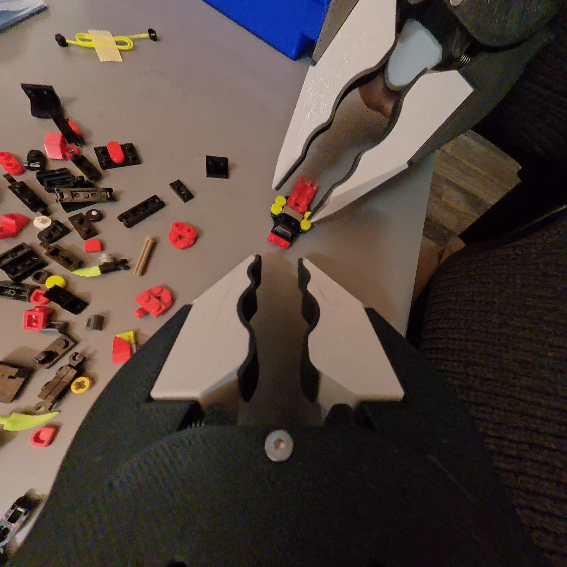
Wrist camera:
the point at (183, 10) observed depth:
22.9 centimetres
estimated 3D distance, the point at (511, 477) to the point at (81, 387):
21.0 centimetres
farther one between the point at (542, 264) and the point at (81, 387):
the point at (542, 264)
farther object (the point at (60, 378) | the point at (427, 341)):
the point at (427, 341)
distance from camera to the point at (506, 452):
11.2 centimetres
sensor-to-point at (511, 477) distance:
10.8 centimetres
